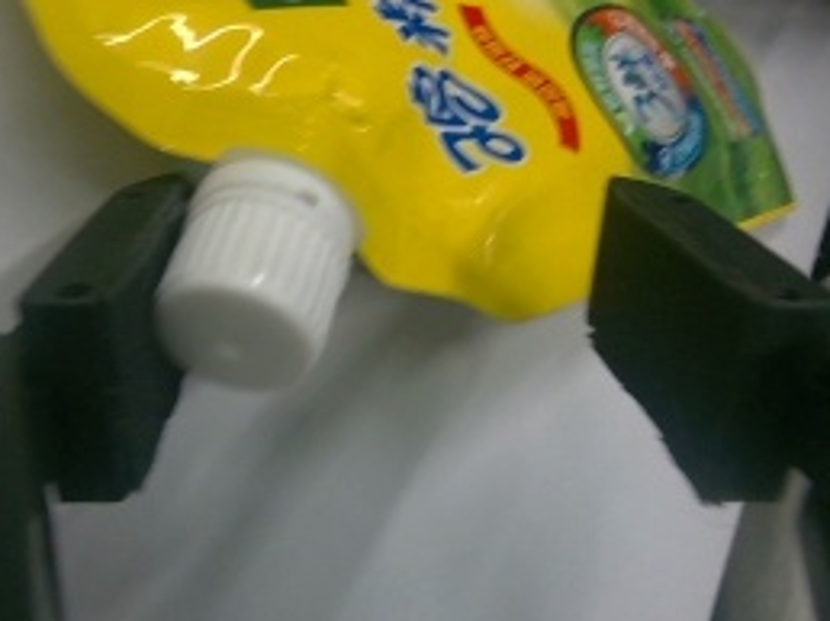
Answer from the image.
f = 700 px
How much is the width of the white cap?
About 1.9 cm, judging by the image.
Between the white cap at column 255, row 275 and the yellow spouted pouch at column 416, row 30, what's the distance?
7.3 cm
Actual length of the white cap, please.
Maybe 2.7 cm.
Looking at this photo, what's the depth of the yellow spouted pouch?
Looks like 13.0 cm.
